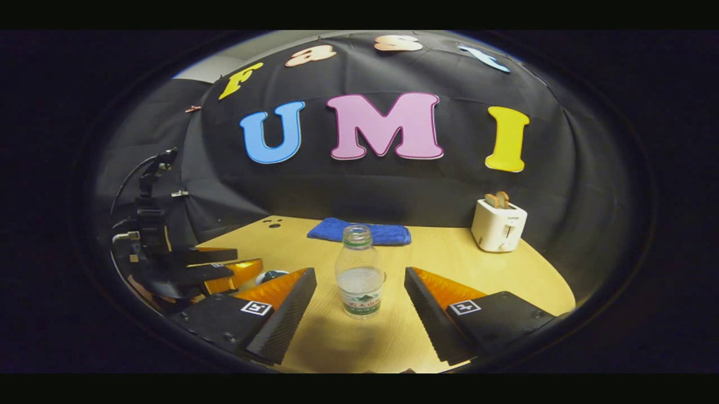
### What's the camera's distance to the surface at <364, 114>? (in millimeters) Format: JSON
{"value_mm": 531}

### I want the one farther from the camera, the surface at <422, 267> or the surface at <348, 160>. Format: JSON
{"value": "surface at <348, 160>"}

### Range to the surface at <359, 188>? (in millimeters) Format: JSON
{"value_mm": 655}

### which one closer to camera, the surface at <329, 143> or the surface at <380, 220>? Format: JSON
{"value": "surface at <329, 143>"}

### Give the depth of the surface at <401, 182> relative to the camera. (in millimeters) Format: JSON
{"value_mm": 613}

